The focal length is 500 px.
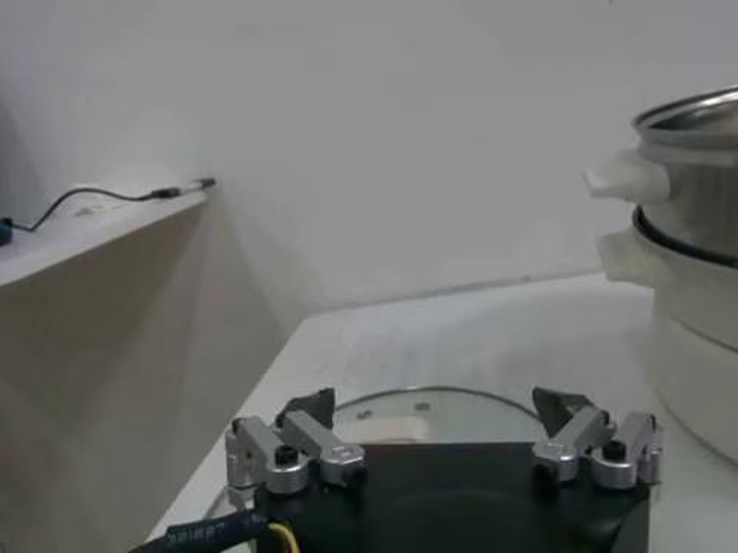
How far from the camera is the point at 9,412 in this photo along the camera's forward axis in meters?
0.976

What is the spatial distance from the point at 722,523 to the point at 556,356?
0.220 meters

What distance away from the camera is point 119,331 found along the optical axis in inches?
33.65

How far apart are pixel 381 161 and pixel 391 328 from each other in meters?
0.224

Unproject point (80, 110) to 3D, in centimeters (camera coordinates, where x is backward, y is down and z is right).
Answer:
(-74.4, -23.9, -41.4)

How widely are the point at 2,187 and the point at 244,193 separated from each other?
0.403 m

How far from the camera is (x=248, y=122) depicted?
2.271ft

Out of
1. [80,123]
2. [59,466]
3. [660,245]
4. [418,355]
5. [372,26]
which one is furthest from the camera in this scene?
[59,466]

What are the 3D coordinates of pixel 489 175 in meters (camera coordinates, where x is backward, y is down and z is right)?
(-0.641, -0.133, 0.159)

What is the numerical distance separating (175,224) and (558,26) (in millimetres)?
593

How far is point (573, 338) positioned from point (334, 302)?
0.364 meters

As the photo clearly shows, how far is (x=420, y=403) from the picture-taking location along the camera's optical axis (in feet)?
1.468

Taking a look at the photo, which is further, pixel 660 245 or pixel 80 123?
pixel 80 123

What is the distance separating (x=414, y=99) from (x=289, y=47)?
17.4 centimetres

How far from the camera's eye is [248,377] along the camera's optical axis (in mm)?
831

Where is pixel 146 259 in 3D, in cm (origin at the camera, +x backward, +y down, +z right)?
(-79.9, -2.7, -34.5)

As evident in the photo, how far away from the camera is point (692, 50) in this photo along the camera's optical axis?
1.763 ft

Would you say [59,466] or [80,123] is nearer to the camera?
[80,123]

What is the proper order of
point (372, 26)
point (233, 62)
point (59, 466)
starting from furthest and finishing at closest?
point (59, 466) > point (233, 62) > point (372, 26)

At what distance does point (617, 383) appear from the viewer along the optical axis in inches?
16.34

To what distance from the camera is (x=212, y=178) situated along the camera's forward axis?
732 mm

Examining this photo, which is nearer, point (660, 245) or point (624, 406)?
point (660, 245)

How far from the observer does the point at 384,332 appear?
62.2 cm
